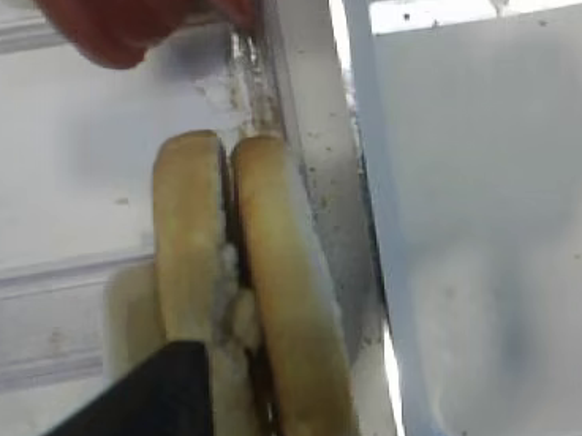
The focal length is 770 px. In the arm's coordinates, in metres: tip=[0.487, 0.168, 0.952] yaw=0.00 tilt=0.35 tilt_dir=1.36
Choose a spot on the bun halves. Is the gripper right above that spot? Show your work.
Bun halves: pixel (299, 330)
Going straight down, the gripper lands at: (380, 295)
Error right in the image ≈ -0.020 m
Error up in the image ≈ 0.005 m (measured in the arm's xy plane; from this camera angle, the point appears below the landing spot)
Image right, in the arm's axes = (cos(yaw), sin(yaw)) = (cos(0.00), sin(0.00)) = (1.000, 0.000)
Image up, in the arm's axes = (-sin(yaw), cos(yaw)) = (0.000, 1.000)
Move = error right × image right + error up × image up = -0.020 × (1.000, 0.000) + 0.005 × (0.000, 1.000) = (-0.020, 0.005) m
Goal = tip + move = (0.487, 0.168) + (-0.020, 0.005) = (0.467, 0.173) m
Distance to move = √((-0.020)² + 0.005²) = 0.021 m
Lined up (within 0.02 m)? 0.021 ≥ 0.02, so no
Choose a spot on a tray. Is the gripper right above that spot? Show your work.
Tray: pixel (533, 236)
Going straight down, the gripper lands at: (380, 295)
Error right in the image ≈ 0.049 m
Error up in the image ≈ 0.017 m
Image right, in the arm's axes = (cos(yaw), sin(yaw)) = (cos(0.00), sin(0.00)) = (1.000, 0.000)
Image up, in the arm's axes = (-sin(yaw), cos(yaw)) = (0.000, 1.000)
Move = error right × image right + error up × image up = 0.049 × (1.000, 0.000) + 0.017 × (0.000, 1.000) = (0.049, 0.017) m
Goal = tip + move = (0.487, 0.168) + (0.049, 0.017) = (0.536, 0.185) m
Distance to move = √(0.049² + 0.017²) = 0.052 m
Lined up (within 0.02 m)? 0.052 ≥ 0.02, so no
